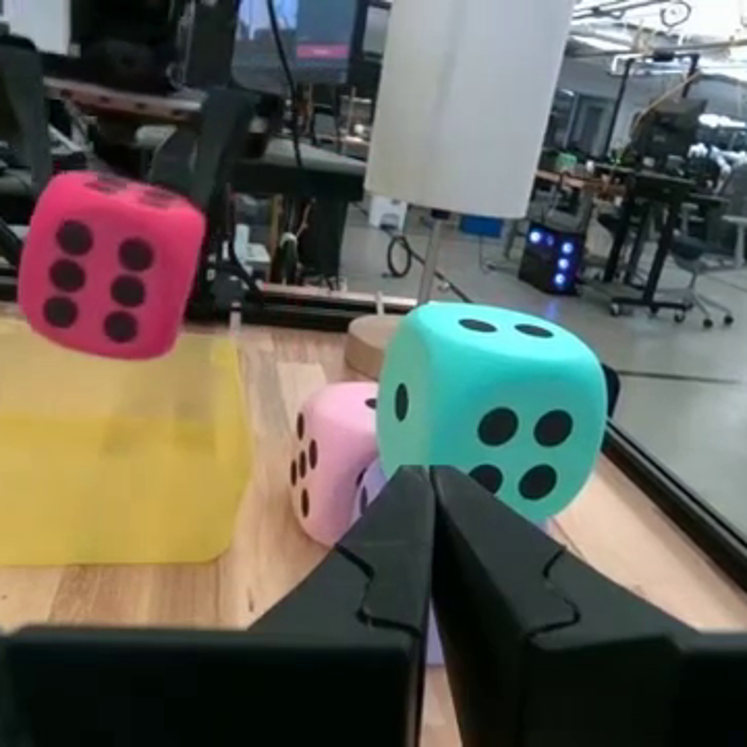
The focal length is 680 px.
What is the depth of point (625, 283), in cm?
491.1
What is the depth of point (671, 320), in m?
4.628
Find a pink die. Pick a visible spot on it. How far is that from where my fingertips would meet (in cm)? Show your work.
Where the fingertips would meet: pixel (431, 489), depth ≈ 10.9 cm
Pink die: pixel (111, 247), depth ≈ 32.6 cm
Forward = object depth − fingertip depth = 32.6 − 10.9 = 21.7 cm
Right of the fingertips ≈ -13.4 cm
Down from the fingertips ≈ -8.0 cm
Straight-line distance = √(forward² + right² + down²) = √(21.7² + (-13.4)² + (-8.0)²) = 26.7 cm
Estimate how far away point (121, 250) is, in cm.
32.7
